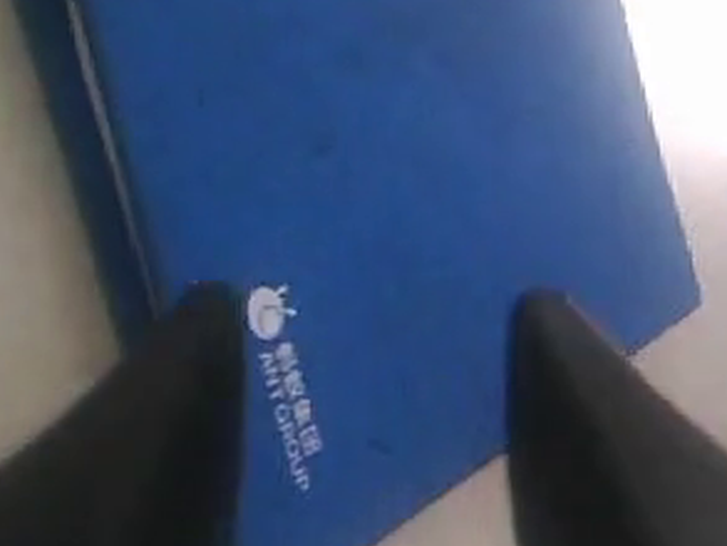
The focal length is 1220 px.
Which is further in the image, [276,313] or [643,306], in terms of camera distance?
[643,306]

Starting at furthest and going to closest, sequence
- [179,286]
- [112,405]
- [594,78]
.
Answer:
[594,78] > [179,286] > [112,405]

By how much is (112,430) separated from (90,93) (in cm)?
11.7

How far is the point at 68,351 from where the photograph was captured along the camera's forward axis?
0.11m

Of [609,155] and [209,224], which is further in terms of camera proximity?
[609,155]

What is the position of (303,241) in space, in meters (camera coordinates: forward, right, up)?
(0.239, -0.012, 0.006)

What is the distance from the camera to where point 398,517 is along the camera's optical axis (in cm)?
24.9

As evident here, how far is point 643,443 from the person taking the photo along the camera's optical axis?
10.9 cm

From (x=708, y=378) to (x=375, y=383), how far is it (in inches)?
5.69

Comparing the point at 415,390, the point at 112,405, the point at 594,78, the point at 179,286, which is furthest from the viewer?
the point at 594,78

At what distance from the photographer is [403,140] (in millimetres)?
266

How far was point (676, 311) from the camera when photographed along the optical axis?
0.35 metres

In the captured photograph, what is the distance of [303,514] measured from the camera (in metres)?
0.23

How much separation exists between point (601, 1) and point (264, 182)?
149 millimetres

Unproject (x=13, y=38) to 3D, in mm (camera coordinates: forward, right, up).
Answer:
(218, -63, 42)

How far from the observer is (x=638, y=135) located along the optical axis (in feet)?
1.13

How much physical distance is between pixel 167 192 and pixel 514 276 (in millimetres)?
105

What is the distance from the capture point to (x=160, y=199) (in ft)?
0.70

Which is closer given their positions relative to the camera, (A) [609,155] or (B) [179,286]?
(B) [179,286]

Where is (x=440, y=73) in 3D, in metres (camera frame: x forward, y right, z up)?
(0.278, 0.018, 0.046)

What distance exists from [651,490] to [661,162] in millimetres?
264

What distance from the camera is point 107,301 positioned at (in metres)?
0.22
